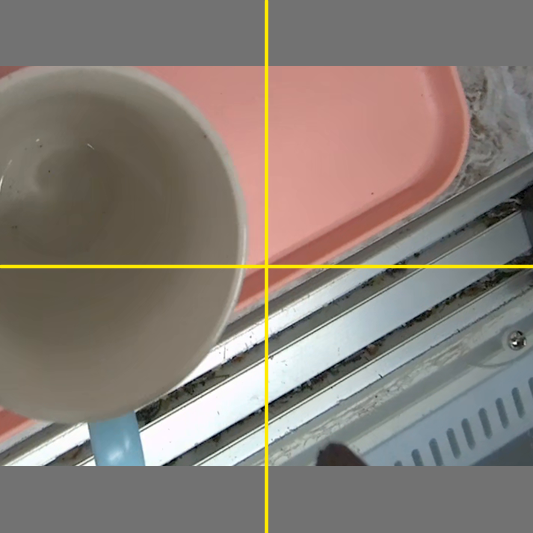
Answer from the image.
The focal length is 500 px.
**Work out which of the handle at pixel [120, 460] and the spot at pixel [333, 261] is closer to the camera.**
handle at pixel [120, 460]

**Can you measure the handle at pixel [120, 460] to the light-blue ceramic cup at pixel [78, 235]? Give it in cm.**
10.1

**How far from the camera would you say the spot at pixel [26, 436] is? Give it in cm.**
22.7

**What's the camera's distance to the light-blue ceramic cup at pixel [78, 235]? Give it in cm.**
21.0

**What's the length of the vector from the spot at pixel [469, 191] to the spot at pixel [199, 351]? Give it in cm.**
21.5

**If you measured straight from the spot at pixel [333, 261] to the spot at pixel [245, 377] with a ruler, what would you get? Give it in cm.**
7.0

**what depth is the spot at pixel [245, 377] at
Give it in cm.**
26.9

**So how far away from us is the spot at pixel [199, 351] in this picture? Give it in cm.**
13.4

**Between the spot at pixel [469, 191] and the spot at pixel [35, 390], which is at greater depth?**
spot at pixel [469, 191]

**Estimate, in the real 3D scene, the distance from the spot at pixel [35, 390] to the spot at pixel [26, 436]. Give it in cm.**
12.6

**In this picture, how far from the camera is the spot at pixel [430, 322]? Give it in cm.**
31.7

